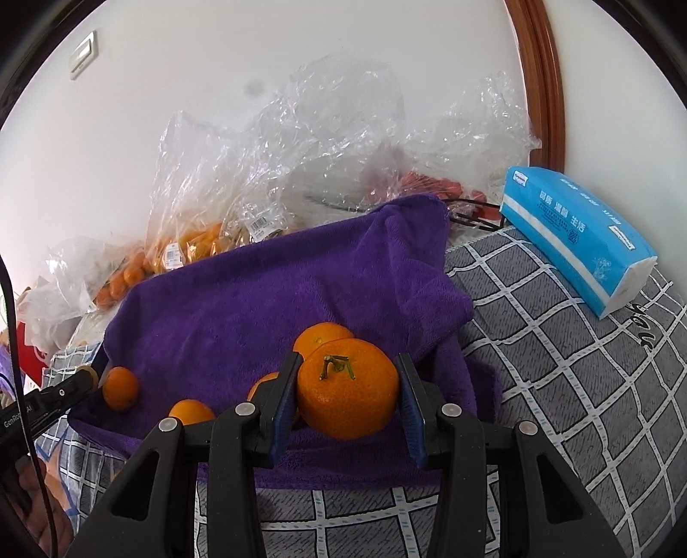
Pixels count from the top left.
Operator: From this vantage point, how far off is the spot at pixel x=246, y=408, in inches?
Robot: 2.9 inches
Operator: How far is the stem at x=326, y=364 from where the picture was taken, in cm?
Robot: 9.4 centimeters
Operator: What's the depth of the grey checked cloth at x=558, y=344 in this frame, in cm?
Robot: 12.7 centimeters
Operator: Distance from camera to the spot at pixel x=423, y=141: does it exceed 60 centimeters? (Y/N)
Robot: N
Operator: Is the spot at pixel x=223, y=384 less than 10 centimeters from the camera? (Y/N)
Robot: N
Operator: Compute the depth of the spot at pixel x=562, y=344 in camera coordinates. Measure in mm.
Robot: 126 millimeters
